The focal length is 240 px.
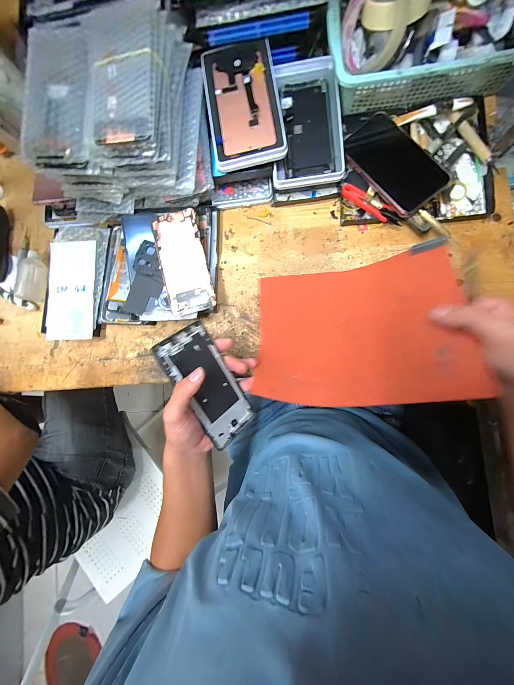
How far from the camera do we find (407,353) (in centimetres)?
26.1

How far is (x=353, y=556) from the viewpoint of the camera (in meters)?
0.195

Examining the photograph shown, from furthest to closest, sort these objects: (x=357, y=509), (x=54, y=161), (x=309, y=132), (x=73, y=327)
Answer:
(x=73, y=327)
(x=309, y=132)
(x=54, y=161)
(x=357, y=509)

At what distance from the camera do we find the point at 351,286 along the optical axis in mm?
336

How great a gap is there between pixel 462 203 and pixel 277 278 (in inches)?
11.13

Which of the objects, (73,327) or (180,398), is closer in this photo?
(180,398)

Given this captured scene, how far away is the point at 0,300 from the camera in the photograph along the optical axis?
0.431 meters

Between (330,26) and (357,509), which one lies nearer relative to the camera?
(357,509)

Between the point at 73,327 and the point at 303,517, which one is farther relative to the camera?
the point at 73,327

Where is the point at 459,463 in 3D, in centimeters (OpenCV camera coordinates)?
(55.5, 33.3, 65.8)

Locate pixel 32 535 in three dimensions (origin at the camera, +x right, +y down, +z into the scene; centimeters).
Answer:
(-40.9, 35.1, 43.7)

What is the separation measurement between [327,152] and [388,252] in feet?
0.558

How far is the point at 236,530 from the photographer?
0.252 m

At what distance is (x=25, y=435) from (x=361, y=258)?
574 mm

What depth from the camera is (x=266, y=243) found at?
0.386m

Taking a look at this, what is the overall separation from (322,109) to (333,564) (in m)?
0.538

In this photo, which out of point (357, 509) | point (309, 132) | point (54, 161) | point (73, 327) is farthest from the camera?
point (73, 327)

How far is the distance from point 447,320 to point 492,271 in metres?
0.197

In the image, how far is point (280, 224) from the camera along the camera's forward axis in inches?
15.09

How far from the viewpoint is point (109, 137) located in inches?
10.62

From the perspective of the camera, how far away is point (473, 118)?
34.3 centimetres

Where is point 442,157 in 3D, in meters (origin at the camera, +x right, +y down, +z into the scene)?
(0.268, -0.267, 0.347)

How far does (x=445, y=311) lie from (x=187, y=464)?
33.5 cm
